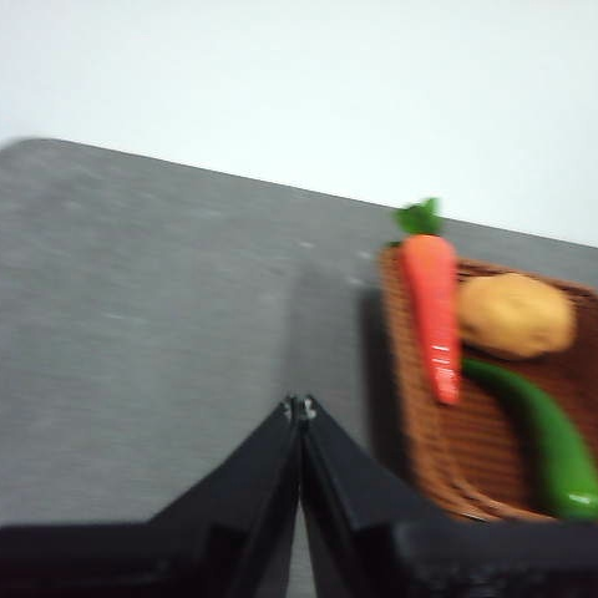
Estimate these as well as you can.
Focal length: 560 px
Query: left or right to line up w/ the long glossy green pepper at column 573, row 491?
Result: right
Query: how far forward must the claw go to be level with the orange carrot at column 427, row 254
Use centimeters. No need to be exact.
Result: 31 cm
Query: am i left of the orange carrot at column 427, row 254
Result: yep
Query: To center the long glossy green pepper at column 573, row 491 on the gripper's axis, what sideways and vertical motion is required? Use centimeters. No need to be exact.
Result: 14 cm right and 12 cm down
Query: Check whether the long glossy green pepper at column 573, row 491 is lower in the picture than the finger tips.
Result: yep
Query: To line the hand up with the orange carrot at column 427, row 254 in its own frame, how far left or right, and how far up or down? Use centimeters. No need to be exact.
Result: 10 cm right and 5 cm down
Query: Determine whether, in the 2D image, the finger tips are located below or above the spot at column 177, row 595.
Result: above
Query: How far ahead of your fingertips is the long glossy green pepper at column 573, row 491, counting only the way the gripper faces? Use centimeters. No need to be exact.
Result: 12 cm
